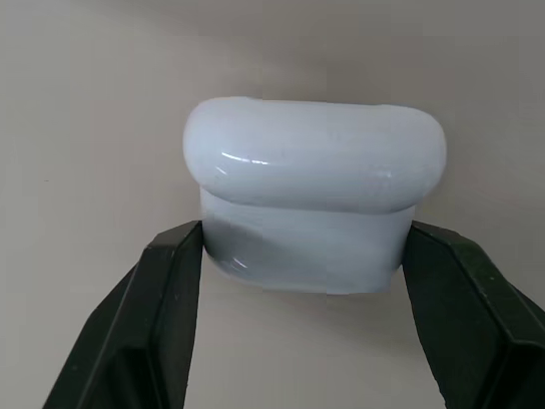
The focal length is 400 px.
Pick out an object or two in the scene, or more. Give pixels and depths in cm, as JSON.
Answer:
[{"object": "white case", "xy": [314, 173], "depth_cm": 7.6}]

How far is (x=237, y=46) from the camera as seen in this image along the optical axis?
0.096 m

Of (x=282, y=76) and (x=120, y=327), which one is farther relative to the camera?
(x=282, y=76)

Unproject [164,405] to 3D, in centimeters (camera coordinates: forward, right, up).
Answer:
(6.4, -1.8, -3.4)

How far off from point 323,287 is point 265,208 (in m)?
0.025

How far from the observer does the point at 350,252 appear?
8.8 centimetres

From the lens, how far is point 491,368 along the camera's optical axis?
2.47 inches

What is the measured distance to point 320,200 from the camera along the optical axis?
79 mm

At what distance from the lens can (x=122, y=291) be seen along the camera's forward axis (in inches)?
2.65

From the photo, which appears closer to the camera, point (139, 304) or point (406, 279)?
point (139, 304)

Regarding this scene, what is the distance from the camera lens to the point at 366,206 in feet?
0.260

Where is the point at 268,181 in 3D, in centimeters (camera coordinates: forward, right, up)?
(7.7, -0.1, 0.4)

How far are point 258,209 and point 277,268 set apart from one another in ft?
0.054

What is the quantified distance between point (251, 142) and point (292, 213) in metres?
0.018

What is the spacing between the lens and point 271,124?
77 mm

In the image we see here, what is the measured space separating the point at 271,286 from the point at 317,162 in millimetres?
35

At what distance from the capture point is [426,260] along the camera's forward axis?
0.083m
